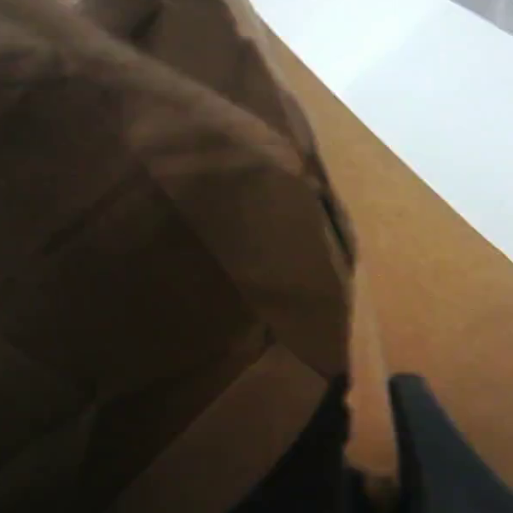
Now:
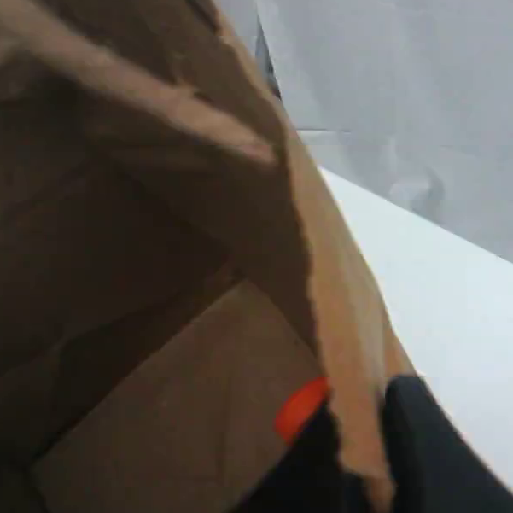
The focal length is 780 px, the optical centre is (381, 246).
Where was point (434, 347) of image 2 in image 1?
[498, 179]
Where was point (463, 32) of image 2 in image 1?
out of view
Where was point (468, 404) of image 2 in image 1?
out of view
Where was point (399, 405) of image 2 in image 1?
on the gripper
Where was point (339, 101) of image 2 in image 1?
out of view
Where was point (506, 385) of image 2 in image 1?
out of view
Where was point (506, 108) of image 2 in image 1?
out of view
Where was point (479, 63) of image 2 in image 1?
out of view
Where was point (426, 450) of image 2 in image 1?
on the gripper
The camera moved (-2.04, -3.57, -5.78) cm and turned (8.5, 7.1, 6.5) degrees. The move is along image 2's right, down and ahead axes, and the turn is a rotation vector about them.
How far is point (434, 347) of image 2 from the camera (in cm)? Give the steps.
Match in image 1: (498, 179)
Lens distortion: small
With the camera's turn undone = (498, 179) rotated by (-8.5, -7.1, -6.5) degrees = (399, 288)
Shift in y = 288 - 347 = -59 px
Pixels from centre = 288 - 246 = 42 px
Depth = (focal length · move down - pixels from centre · move ahead) / shift = (780 · (-3.57) - 42 · (-5.78)) / (-59) = (-2784.6 - (-242.76)) / (-59) = -2541.84 / (-59) = 43.1 cm
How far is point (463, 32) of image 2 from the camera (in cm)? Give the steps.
Match in image 1: out of view, so can't triangulate
Depth by eye ≈ 125.3 cm
